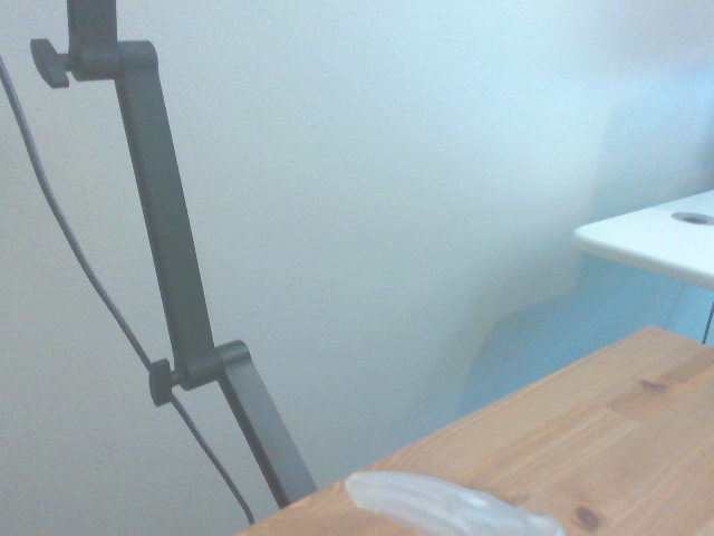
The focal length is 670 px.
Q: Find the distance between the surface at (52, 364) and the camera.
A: about 646 mm
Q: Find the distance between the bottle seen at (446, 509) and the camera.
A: about 415 mm
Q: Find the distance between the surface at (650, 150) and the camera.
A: about 1193 mm
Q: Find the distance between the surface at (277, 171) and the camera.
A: about 728 mm
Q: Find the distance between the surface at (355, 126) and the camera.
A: about 775 mm
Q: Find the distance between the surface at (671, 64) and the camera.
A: about 1149 mm
